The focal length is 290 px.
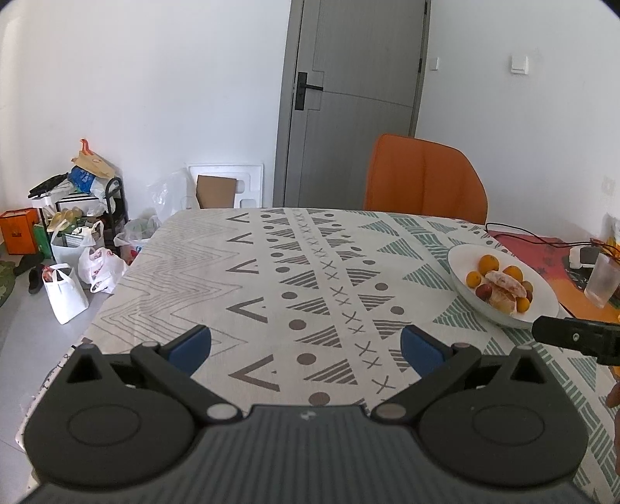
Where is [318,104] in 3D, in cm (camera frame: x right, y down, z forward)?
(5.8, -91.3, 152.3)

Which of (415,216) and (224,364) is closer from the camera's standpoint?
(224,364)

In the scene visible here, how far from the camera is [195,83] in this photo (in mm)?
1339

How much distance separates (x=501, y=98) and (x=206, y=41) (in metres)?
1.550

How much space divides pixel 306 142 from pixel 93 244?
4.434 feet

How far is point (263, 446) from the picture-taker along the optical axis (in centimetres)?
4.8

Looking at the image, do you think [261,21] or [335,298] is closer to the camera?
[335,298]

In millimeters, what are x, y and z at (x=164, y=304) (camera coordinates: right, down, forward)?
(-166, 50, 302)

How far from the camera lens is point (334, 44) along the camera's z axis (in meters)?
1.335

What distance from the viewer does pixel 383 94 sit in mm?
1540

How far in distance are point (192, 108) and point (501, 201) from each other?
65.79 inches

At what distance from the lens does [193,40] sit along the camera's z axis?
1.193 m

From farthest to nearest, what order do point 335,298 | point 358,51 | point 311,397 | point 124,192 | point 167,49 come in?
point 124,192 > point 358,51 > point 167,49 > point 335,298 > point 311,397

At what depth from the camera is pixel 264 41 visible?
1.279 m

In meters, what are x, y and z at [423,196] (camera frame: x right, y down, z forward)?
(0.380, -0.211, 0.887)

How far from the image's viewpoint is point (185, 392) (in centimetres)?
6.5

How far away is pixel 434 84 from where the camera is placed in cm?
139.6

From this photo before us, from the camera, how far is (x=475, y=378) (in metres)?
0.079

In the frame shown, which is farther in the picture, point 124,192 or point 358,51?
point 124,192

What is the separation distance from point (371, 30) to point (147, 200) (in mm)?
1755

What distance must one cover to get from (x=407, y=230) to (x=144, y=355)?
533mm

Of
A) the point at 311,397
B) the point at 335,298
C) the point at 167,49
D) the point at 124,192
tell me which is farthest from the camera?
the point at 124,192

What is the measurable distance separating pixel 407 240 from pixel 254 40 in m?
1.502
